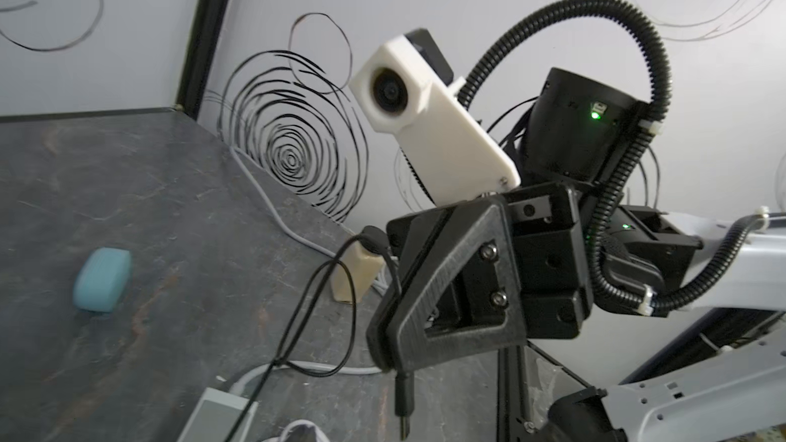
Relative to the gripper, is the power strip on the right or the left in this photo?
left
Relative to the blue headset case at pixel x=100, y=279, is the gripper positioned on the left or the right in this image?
right
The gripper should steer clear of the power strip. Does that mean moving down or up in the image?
up
